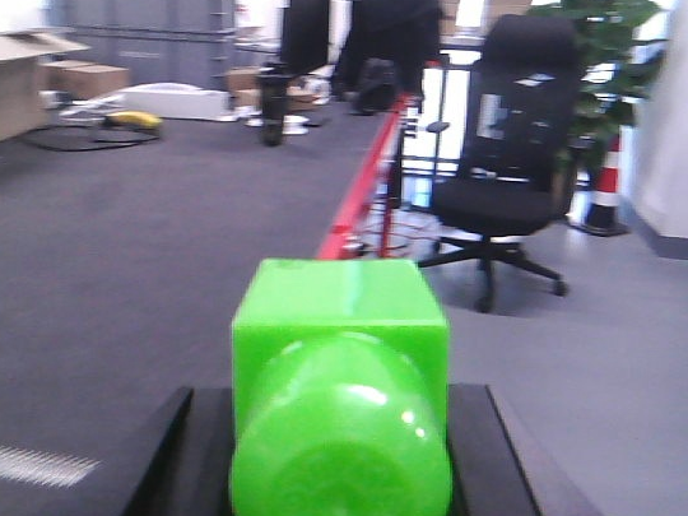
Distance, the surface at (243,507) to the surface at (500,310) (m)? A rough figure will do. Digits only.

2.48

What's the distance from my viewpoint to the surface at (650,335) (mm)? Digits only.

2373

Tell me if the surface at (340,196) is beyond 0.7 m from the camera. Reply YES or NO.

YES

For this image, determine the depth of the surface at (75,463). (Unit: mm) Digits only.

522

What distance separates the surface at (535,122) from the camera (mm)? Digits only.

2629

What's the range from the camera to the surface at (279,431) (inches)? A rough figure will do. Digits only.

3

